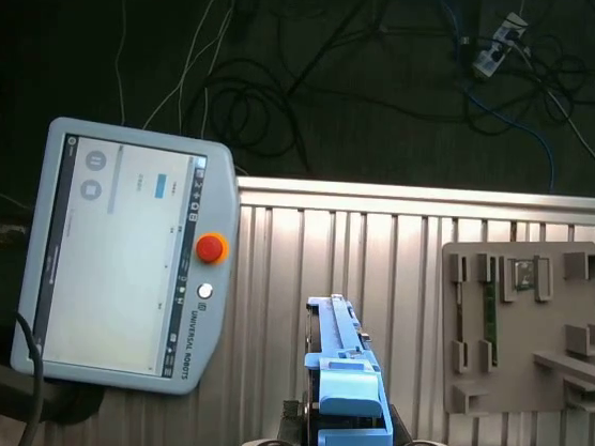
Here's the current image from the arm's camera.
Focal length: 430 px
### Planning a pinch grasp on the teach pendant located at (x=123, y=262): how wide is it? Tell me briefly.
roughly 22.8 cm

### Depth reading at the teach pendant located at (x=123, y=262)? Tell me briefly.
Depth: 48.6 cm.

### Quick check: how far is the grey fixture plate located at (x=529, y=326) from the teach pendant located at (x=123, y=262)? Tell me briefly.
I get 50.5 cm.

### Estimate how far from the lens the grey fixture plate located at (x=529, y=326) is. Tell me briefly.
Around 53.9 cm.

